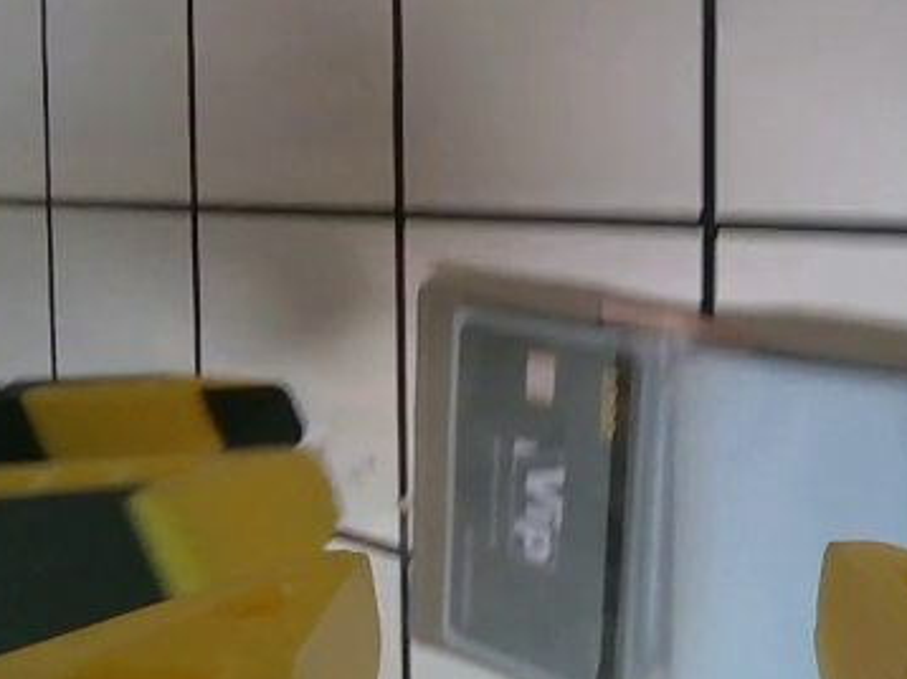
What is the longest measurement of the grey VIP card? (Unit: metres)
=> roughly 0.090 m
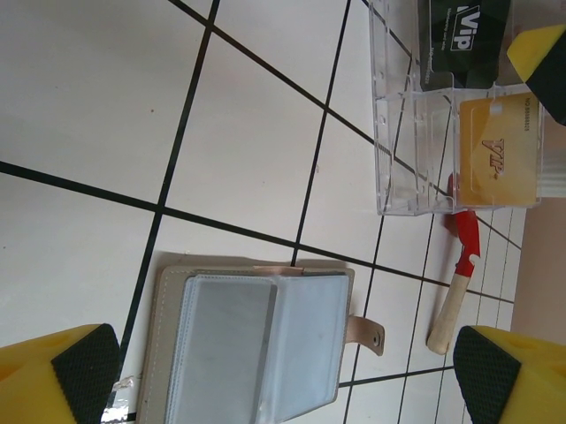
What is the longest measurement of the gold VIP card at [498, 127]? (Unit: metres)
=> roughly 0.086 m
